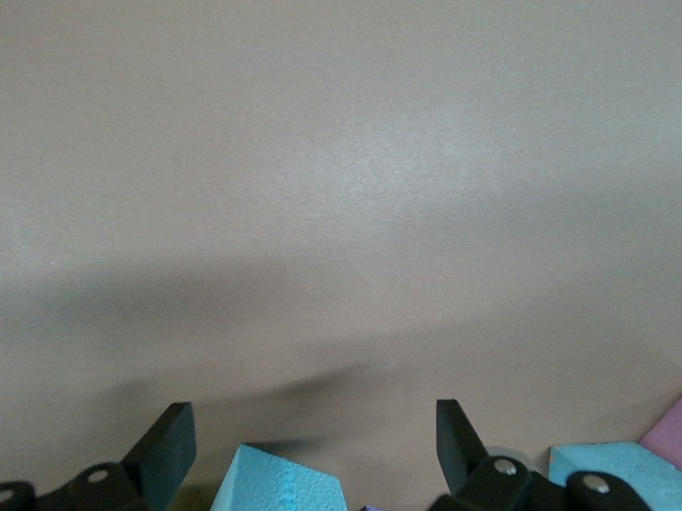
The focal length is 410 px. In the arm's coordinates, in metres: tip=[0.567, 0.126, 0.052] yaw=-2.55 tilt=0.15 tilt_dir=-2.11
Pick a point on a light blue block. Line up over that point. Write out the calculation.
Light blue block: at (263, 481)
Where the gripper would land: (307, 362)
Error right in the image: about -0.024 m
Error up in the image: about -0.048 m
Image right, in the arm's axes = (cos(yaw), sin(yaw)) = (cos(-2.55), sin(-2.55)) = (-0.830, -0.558)
Image up, in the arm's axes = (-sin(yaw), cos(yaw)) = (0.558, -0.830)
Move = error right * image right + error up * image up = -0.024 * (-0.830, -0.558) + (-0.048) * (0.558, -0.830) = (-0.007, 0.053) m
New position = tip + move = (0.567, 0.126) + (-0.007, 0.053) = (0.560, 0.179) m
Length of the move = sqrt((-0.007)^2 + 0.053^2) = 0.053 m
Lined up to begin with (within 0.02 m)? 0.053 >= 0.02, so no
